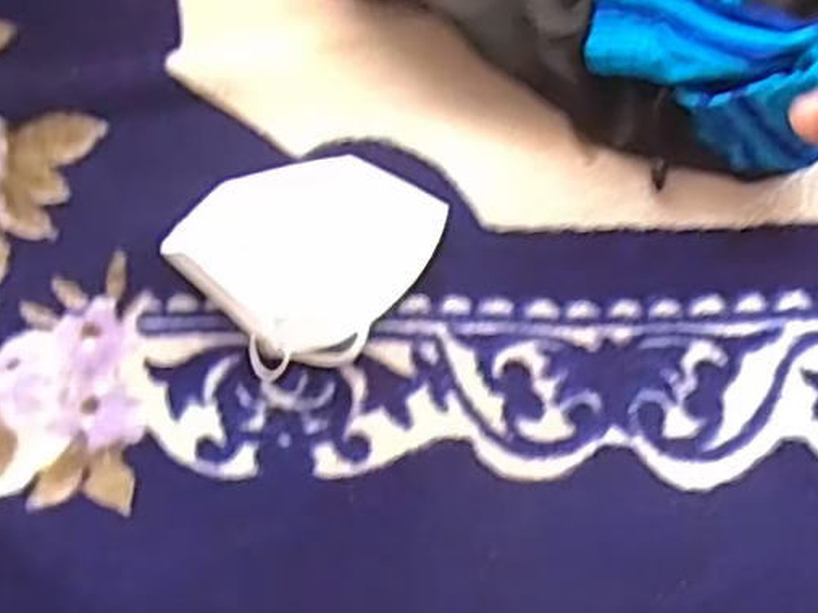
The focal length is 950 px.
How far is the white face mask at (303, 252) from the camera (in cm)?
50.4
